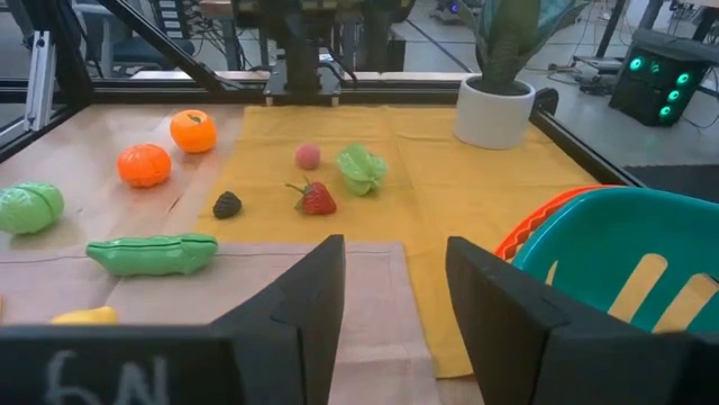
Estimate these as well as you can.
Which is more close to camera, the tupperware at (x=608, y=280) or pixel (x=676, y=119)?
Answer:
The tupperware at (x=608, y=280)
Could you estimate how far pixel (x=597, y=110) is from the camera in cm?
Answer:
297.1 cm
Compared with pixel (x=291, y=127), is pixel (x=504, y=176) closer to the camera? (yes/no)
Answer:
Yes
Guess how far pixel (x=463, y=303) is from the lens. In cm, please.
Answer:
9.2 cm
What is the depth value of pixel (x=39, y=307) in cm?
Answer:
26.3 cm
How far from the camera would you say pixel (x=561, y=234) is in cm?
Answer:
23.0 cm
